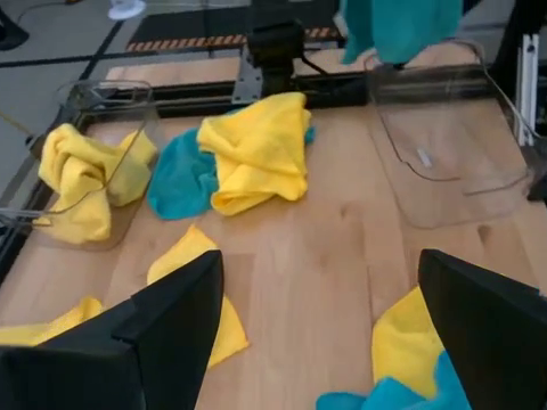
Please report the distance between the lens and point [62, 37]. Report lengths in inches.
119.7 inches.
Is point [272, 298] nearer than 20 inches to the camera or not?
Yes.
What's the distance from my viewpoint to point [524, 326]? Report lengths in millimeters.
63 millimeters.
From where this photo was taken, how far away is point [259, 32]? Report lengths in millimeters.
546 millimeters.
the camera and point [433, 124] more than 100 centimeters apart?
No.
